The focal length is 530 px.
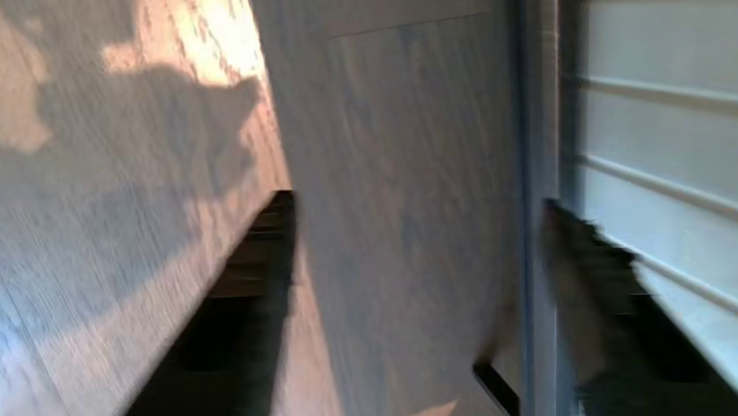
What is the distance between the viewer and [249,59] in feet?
1.21

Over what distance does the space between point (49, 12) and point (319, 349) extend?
0.32 metres

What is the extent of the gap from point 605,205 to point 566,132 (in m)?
0.05

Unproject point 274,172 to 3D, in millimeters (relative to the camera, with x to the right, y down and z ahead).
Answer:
(-71, -26, 397)

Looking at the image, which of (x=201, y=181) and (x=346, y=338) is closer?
(x=201, y=181)

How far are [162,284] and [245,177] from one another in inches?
4.12

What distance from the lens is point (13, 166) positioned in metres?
0.34

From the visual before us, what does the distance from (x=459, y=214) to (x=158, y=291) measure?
256mm

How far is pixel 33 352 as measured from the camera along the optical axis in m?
0.38

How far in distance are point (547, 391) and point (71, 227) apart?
1.171 ft

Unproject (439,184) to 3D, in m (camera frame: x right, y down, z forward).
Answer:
(0.059, -0.019, 0.444)

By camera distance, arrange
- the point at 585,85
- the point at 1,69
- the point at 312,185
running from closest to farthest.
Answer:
the point at 585,85 < the point at 1,69 < the point at 312,185

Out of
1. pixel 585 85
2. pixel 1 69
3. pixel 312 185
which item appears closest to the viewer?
pixel 585 85

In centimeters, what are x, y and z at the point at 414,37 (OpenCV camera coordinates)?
(3.4, -12.7, 40.0)

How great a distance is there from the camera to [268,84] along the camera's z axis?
0.38m

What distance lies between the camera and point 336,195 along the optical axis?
0.42m

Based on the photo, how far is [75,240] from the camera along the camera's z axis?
368 millimetres

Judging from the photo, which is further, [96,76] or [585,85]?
[96,76]

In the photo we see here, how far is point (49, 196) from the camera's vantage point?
354 millimetres

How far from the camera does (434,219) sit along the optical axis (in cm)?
45.3

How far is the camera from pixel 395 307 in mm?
469

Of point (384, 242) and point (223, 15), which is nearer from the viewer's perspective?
point (223, 15)

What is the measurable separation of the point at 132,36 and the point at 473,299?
0.35 meters
